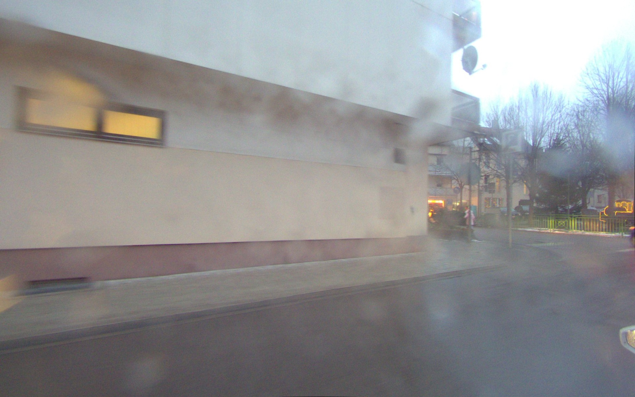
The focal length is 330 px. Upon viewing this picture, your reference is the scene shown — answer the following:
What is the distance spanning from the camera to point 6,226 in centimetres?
515

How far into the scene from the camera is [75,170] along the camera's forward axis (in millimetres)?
5624

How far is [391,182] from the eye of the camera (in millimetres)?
9484

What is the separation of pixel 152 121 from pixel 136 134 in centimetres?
38

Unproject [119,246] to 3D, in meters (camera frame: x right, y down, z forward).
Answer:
(-3.68, 0.80, 5.96)

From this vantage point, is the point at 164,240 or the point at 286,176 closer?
the point at 164,240

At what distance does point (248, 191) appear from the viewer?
723 centimetres

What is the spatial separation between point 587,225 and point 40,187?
984 inches

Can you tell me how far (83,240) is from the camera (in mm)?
5681

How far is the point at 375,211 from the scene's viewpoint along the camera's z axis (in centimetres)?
918

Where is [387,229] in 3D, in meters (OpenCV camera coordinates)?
(1.96, 0.80, 9.40)

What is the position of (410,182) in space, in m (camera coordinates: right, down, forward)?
(2.75, -0.55, 9.93)

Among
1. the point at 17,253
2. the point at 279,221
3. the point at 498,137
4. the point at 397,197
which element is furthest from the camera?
the point at 498,137

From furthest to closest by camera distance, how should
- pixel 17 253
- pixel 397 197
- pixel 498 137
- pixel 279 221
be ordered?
pixel 498 137, pixel 397 197, pixel 279 221, pixel 17 253

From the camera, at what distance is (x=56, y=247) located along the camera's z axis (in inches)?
216

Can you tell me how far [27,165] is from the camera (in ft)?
17.4

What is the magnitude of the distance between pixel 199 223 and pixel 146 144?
5.76 ft

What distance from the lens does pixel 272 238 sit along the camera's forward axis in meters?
7.52

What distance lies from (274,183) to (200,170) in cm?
165

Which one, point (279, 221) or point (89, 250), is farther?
point (279, 221)

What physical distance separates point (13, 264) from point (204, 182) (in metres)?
3.24

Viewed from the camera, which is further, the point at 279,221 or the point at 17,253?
the point at 279,221

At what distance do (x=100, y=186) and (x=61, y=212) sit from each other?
71cm
